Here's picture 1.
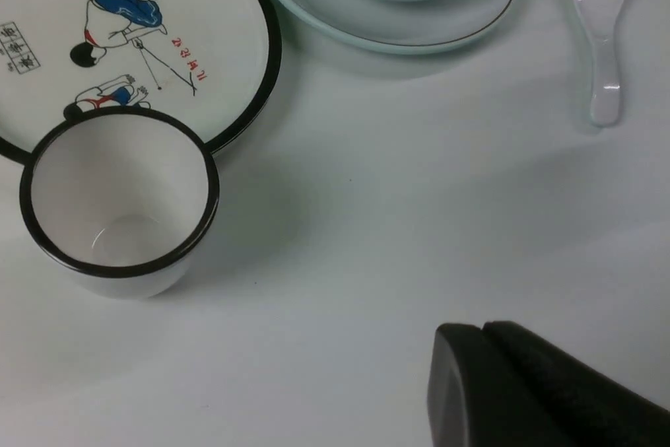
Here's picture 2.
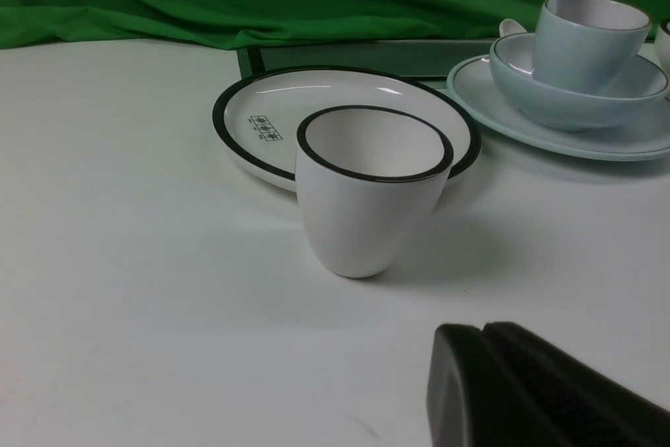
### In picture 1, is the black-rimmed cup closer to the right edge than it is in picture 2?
No

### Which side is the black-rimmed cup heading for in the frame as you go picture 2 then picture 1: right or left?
Left

